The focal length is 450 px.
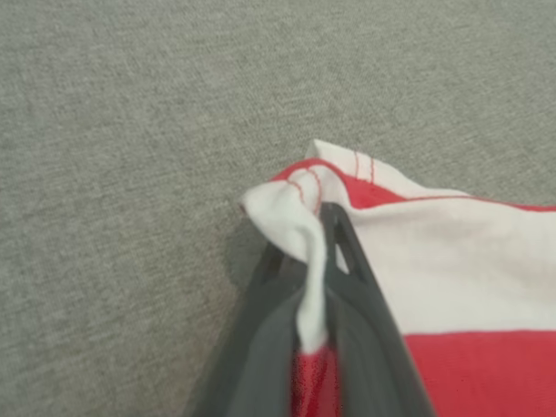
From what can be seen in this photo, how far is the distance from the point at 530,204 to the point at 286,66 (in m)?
0.095

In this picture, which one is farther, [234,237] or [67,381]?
[234,237]

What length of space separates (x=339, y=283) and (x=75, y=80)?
97 mm

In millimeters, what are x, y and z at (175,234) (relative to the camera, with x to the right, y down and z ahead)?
(-25, 6, 110)

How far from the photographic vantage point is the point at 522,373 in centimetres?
10.5

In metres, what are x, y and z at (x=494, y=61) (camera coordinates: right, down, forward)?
(0.093, -0.063, 0.185)

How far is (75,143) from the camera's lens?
0.382 feet

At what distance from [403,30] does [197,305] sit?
0.142 metres

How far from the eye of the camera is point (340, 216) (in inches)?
3.84

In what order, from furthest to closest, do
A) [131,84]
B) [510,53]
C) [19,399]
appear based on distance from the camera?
[510,53], [131,84], [19,399]

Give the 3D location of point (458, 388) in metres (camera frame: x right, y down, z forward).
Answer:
(0.041, 0.041, 0.100)

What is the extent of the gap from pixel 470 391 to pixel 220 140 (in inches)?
3.54

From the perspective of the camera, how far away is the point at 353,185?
0.391 ft

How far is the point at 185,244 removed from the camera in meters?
0.110

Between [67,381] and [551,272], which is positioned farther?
[551,272]

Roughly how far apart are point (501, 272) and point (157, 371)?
8.9 centimetres

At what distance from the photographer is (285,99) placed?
5.61 inches

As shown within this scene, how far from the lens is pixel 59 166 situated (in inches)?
4.41

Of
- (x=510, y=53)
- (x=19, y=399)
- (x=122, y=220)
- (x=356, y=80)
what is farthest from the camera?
(x=510, y=53)

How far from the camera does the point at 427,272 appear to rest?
0.111 metres

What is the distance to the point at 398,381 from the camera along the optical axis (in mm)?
61

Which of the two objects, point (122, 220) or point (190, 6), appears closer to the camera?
point (122, 220)

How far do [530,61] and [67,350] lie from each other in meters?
0.210
